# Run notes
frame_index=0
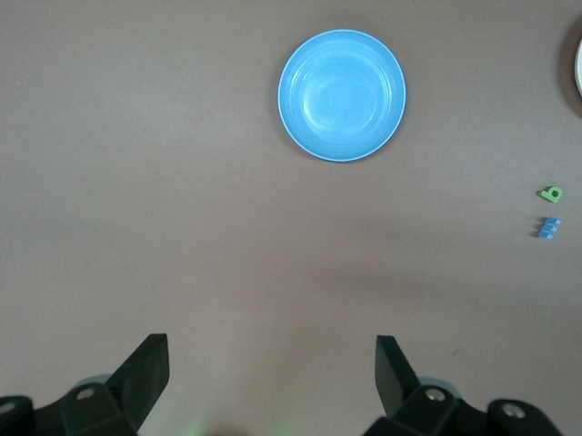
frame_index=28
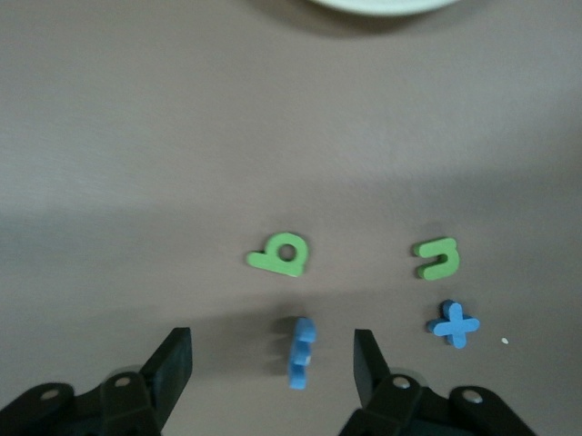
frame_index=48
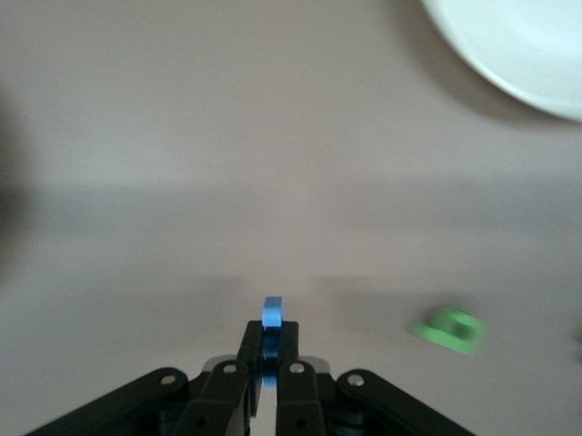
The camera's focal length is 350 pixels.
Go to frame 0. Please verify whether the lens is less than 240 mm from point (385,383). Yes.
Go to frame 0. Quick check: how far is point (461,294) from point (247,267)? Roughly 383 mm.
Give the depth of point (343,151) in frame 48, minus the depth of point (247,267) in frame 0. -409 mm.
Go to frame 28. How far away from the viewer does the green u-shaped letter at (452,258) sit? Roughly 211 mm.
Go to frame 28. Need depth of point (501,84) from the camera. Roughly 212 mm.
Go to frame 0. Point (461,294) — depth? Roughly 625 mm.
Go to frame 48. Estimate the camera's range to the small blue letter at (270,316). Roughly 152 mm.
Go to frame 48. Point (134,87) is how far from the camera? Roughly 215 mm.
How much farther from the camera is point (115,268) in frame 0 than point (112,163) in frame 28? 431 mm.
